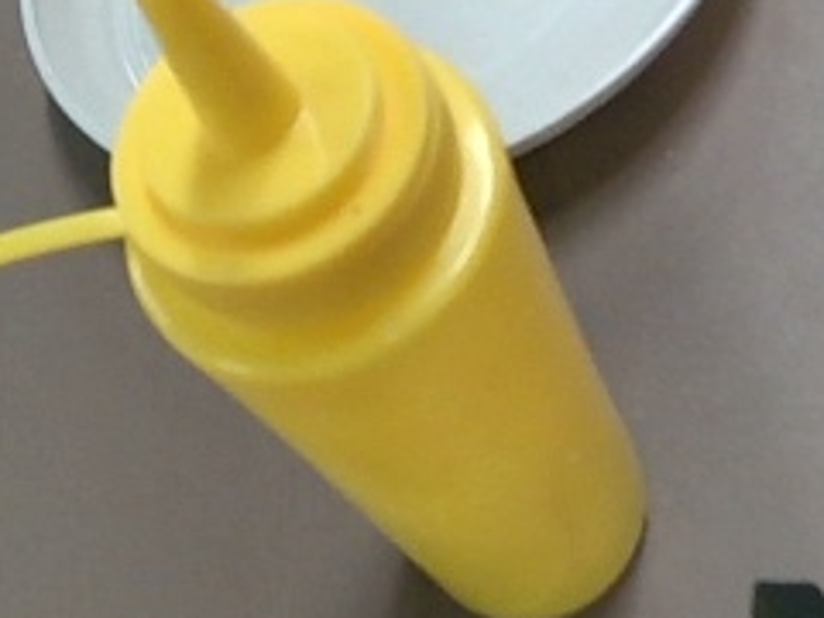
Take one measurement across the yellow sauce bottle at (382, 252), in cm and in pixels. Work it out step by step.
Actual size ≈ 4.5 cm
Opposite edges: (247, 403), (495, 127)
Size in the image = sqrt((495 - 247)^2 + (403 - 127)^2) = 371 px
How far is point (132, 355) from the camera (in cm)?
31.5
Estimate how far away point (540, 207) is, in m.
0.31
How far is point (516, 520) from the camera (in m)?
0.21
